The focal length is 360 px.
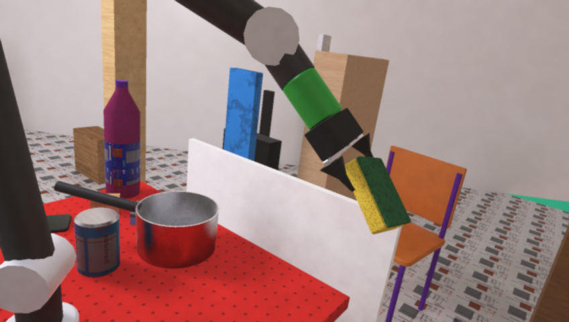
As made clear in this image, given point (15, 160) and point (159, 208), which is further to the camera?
point (159, 208)

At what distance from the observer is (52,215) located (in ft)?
2.734

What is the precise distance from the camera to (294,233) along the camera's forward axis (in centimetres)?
100.1

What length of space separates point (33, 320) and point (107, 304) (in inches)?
5.27

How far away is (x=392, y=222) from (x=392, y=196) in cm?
5.0

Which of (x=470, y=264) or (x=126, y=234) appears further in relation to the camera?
(x=470, y=264)

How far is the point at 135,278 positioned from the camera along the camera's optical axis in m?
0.674

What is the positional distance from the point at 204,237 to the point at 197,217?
0.134 meters

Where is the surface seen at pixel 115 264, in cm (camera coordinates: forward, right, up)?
(67.9, -32.0, -19.6)

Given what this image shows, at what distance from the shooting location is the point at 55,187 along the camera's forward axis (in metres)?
0.733

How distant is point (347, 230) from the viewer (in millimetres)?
894

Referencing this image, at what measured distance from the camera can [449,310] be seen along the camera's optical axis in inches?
80.82

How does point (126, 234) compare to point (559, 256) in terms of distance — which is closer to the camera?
point (126, 234)

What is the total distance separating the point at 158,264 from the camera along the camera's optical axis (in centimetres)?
71.3

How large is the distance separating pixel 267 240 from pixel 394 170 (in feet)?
3.934

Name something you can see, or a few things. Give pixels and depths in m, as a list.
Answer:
- can [97,241]: 0.639 m
- bottle [122,143]: 0.927 m
- sponge [376,194]: 0.458 m
- pot [168,212]: 0.844 m

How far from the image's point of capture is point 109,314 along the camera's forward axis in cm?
58.3

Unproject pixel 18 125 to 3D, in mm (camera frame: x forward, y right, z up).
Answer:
(421, -311, 41)
